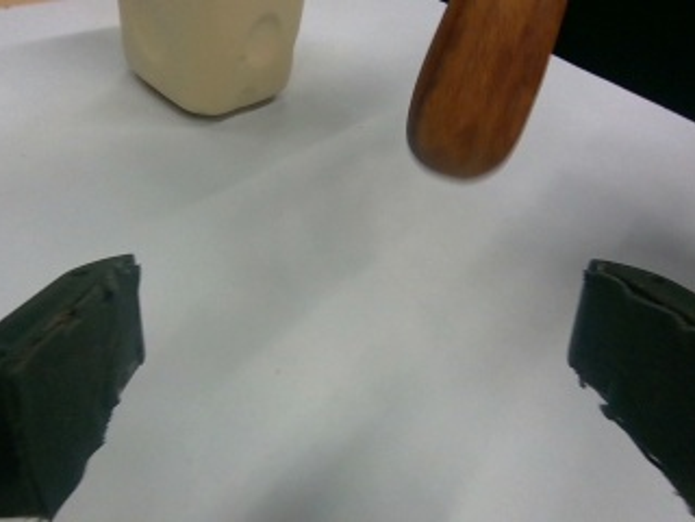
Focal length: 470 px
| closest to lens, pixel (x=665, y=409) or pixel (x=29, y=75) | Pixel (x=665, y=409). |
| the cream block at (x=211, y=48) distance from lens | 23.7 centimetres. |
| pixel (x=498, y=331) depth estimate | 22.2 centimetres. |
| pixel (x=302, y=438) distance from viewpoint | 16.5 centimetres. |
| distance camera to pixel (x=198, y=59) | 24.2 centimetres. |
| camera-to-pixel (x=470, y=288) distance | 23.6 centimetres. |
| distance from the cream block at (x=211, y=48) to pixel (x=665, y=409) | 24.0 centimetres. |
